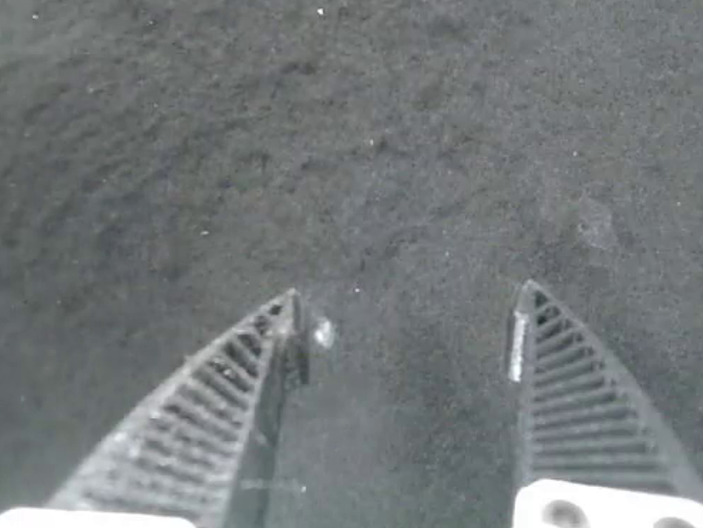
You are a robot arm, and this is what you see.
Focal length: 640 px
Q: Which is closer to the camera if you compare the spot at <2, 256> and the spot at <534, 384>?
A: spot at <534, 384>
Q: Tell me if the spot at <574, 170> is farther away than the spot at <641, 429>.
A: yep
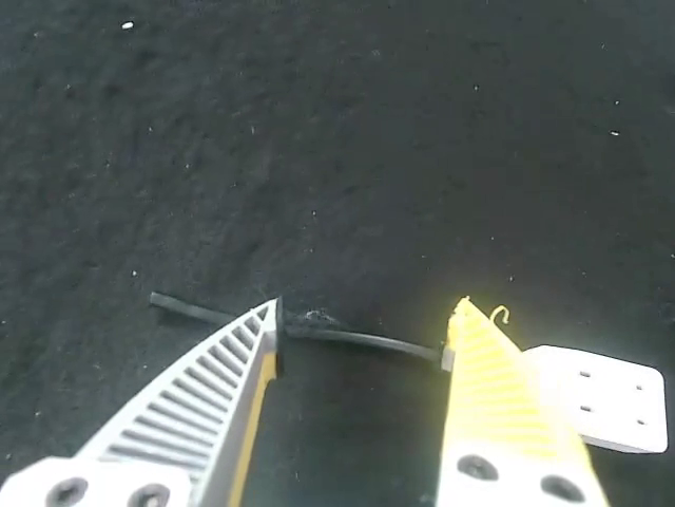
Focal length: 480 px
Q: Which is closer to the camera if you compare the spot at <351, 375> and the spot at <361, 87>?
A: spot at <351, 375>
